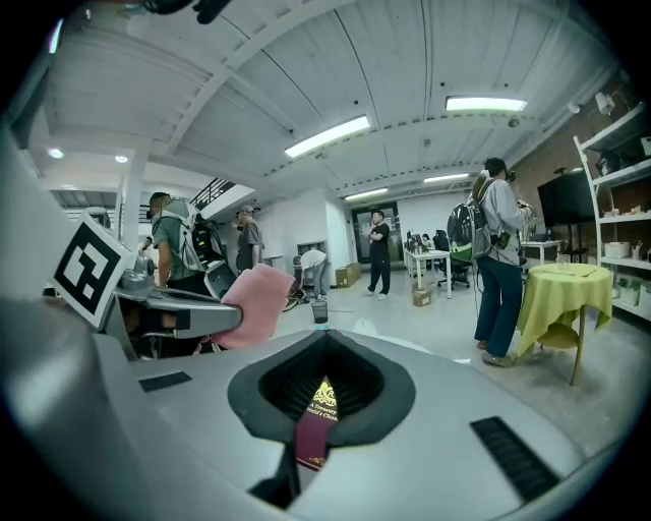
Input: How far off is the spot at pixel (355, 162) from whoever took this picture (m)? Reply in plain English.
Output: The camera sees the spot at pixel (355, 162) at a depth of 3.125 m.
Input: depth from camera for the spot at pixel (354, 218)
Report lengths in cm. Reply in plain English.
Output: From the lens, the spot at pixel (354, 218) is about 548.1 cm away.
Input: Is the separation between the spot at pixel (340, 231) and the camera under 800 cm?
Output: Yes
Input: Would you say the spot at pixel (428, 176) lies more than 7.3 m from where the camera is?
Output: No
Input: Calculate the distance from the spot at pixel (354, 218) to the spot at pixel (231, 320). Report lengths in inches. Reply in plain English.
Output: The spot at pixel (354, 218) and the spot at pixel (231, 320) are 221.6 in apart.
